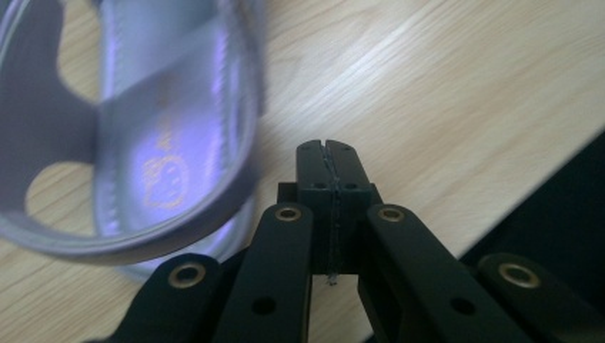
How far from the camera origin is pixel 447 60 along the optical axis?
132 mm

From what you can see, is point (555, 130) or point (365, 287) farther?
point (555, 130)

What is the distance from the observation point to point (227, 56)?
112mm

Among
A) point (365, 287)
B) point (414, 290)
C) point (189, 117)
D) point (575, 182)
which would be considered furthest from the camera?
point (575, 182)

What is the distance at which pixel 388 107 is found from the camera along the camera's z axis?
0.126m

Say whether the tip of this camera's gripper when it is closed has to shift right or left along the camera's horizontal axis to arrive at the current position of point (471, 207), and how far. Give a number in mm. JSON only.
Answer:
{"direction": "right", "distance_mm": 56}

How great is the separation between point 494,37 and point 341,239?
0.118 m

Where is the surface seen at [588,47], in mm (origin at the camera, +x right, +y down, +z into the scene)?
(126, -55, 136)

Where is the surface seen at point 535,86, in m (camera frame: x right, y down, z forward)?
(0.100, -0.036, 0.132)

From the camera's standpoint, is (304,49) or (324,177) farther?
(304,49)

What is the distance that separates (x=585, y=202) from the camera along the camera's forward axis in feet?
0.410

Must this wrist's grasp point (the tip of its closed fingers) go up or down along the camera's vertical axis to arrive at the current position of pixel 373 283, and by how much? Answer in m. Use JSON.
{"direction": "down", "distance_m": 0.026}

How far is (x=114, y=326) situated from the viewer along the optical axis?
0.108 meters

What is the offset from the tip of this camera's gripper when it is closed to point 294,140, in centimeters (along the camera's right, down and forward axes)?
(-1.3, -1.4, 1.1)

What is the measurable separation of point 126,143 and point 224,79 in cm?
3.9

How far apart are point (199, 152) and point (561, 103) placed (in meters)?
0.149

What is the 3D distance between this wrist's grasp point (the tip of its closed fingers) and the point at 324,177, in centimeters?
2.4

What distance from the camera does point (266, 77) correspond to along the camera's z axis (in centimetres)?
12.6

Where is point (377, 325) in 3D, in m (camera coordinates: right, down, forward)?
(0.018, 0.036, 0.073)

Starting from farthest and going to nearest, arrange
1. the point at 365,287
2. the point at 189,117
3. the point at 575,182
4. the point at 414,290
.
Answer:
the point at 575,182 > the point at 189,117 > the point at 365,287 > the point at 414,290

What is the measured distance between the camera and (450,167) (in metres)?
0.123

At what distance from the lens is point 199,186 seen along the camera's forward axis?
0.102m

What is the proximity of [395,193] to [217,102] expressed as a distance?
0.244 ft

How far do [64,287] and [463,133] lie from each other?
0.530 feet

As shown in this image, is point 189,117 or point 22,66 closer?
point 22,66

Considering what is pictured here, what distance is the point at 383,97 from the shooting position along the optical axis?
0.127 m

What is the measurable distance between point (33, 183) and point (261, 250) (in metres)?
0.106
